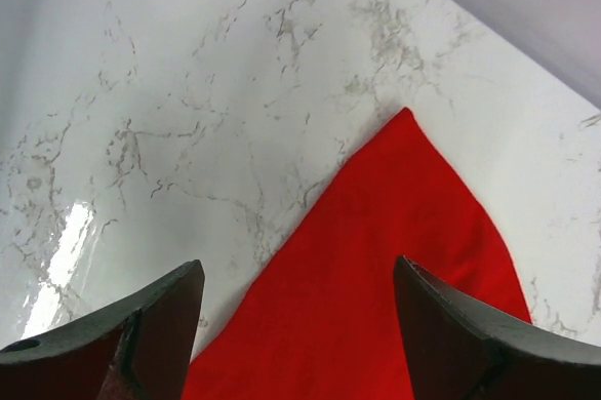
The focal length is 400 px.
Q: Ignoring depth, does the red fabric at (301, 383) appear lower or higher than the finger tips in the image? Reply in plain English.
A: In the image, the red fabric at (301, 383) appears lower than the finger tips.
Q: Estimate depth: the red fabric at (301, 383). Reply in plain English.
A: Maybe 181 mm.
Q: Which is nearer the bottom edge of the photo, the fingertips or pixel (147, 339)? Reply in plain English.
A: Pixel (147, 339) is closer to the bottom edge than the fingertips.
